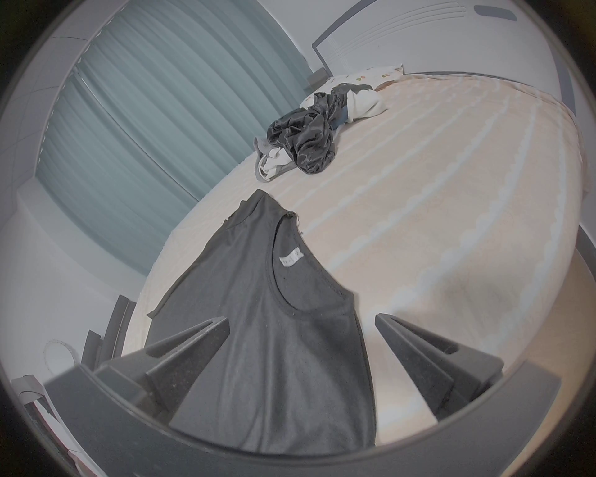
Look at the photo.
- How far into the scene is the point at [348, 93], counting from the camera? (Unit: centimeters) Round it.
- 33 cm
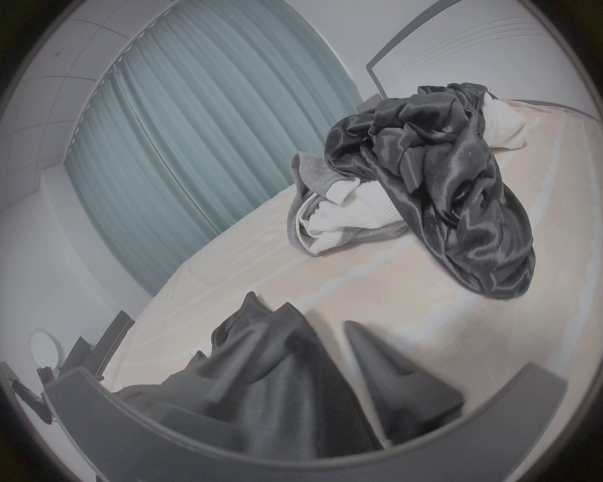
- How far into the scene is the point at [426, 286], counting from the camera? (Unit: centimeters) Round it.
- 10 cm
